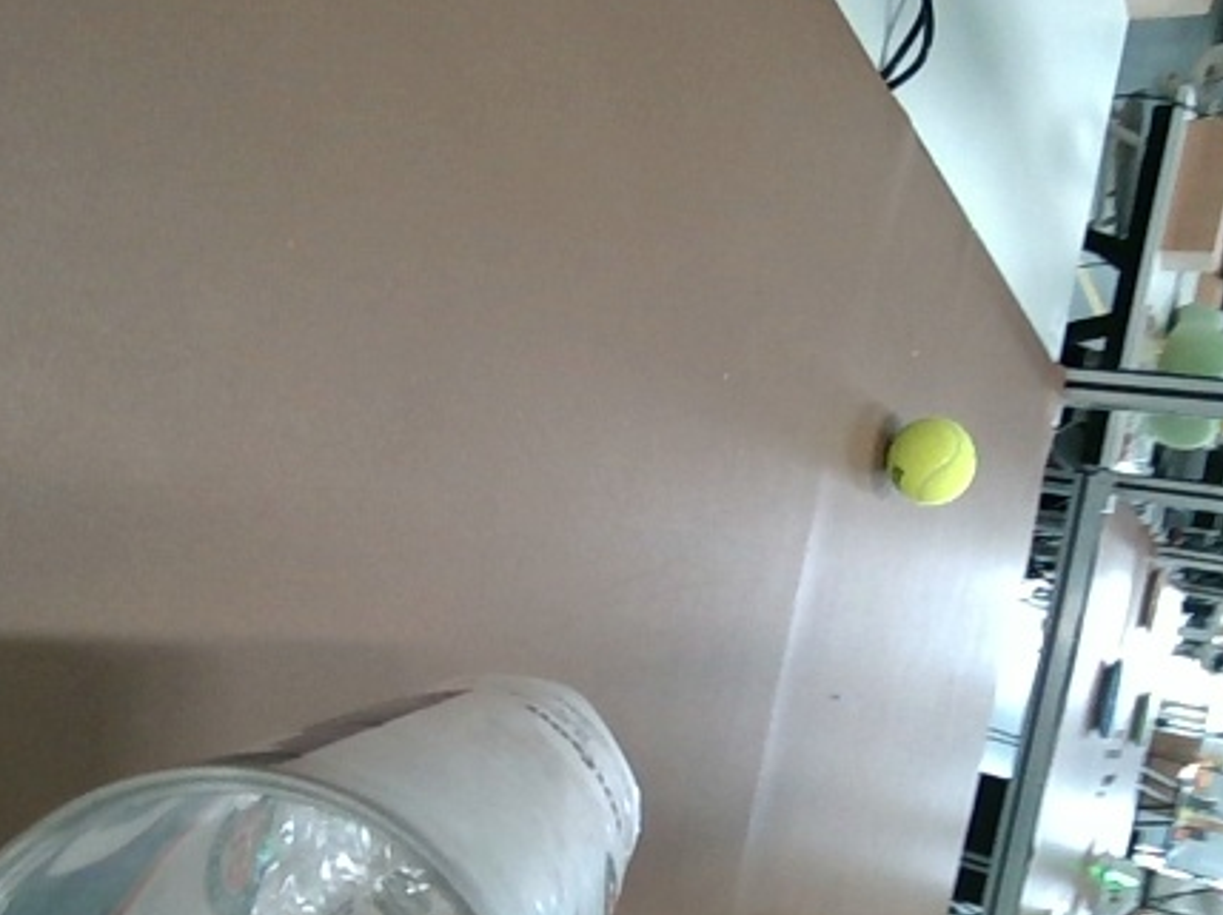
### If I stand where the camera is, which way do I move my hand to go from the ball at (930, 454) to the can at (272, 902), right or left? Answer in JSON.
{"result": "left"}

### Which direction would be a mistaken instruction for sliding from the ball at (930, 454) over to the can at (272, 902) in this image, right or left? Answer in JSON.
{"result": "right"}

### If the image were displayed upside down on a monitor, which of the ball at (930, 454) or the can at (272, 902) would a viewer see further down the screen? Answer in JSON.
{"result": "the ball"}

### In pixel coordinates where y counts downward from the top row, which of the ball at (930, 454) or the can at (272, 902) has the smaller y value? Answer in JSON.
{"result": "the ball"}

